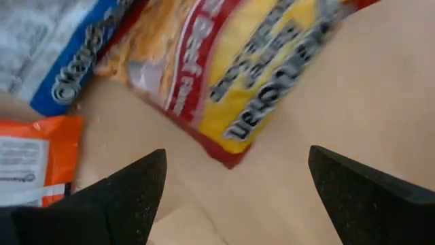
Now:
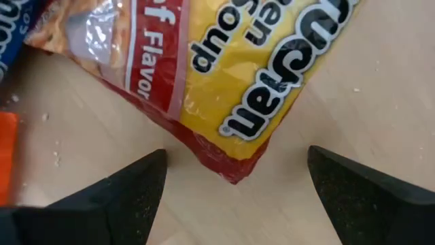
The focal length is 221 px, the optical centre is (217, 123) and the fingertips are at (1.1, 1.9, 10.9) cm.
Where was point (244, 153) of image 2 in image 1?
[237, 149]
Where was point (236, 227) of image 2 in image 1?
[231, 199]
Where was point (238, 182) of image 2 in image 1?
[233, 168]
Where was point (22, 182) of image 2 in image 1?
[80, 164]
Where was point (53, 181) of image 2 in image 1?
[101, 164]
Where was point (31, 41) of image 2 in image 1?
[99, 73]
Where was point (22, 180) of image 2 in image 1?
[80, 162]
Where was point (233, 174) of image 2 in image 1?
[230, 163]
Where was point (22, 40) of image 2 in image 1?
[92, 71]
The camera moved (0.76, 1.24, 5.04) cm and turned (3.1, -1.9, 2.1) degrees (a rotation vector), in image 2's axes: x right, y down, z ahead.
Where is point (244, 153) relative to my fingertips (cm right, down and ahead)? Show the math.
Match in image 1: (237, 149)
Lens distortion: small
Corrected for the turn = (237, 149) rotated by (-3.1, 1.9, -2.1) degrees = (246, 160)
Shift in y = 160 - 153 = 7 px, too small to triangulate
Depth ≈ 8.8 cm
Right of the camera = (x - centre x) × depth / focal length = (244 - 217) × 8.8 / 221 = 1.1 cm
Down from the camera = (y - centre y) × depth / focal length = (153 - 123) × 8.8 / 221 = 1.2 cm
Offset = (right, down, depth) - fingertips = (1.1, 1.2, 8.8) - (1.1, 1.9, 10.9) = (0.0, -0.7, -2.1) cm
Would the fingertips close on that exact spot? maybe
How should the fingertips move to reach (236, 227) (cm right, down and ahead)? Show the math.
Match in image 1: (231, 199)
Lens distortion: small
Corrected for the turn = (231, 199) rotated by (-3.1, 1.9, -2.1) degrees = (242, 212)
Shift in y = 212 - 227 = -15 px
Pixels from centre = 212 - 123 = 89 px
Depth = (focal length × move down - pixels from centre × move ahead) / shift = (221 × 1.24 - 89 × 5.04) / (-15) = (274.04 - 448.56) / (-15) = -174.52 / (-15) = 11.6 cm
Right of the camera = (x - centre x) × depth / focal length = (236 - 217) × 11.6 / 221 = 1.0 cm
Down from the camera = (y - centre y) × depth / focal length = (227 - 123) × 11.6 / 221 = 5.5 cm
Offset = (right, down, depth) - fingertips = (1.0, 5.5, 11.6) - (1.1, 1.9, 10.9) = (-0.1, 3.6, 0.7) cm
Would the fingertips close on that exact spot? no
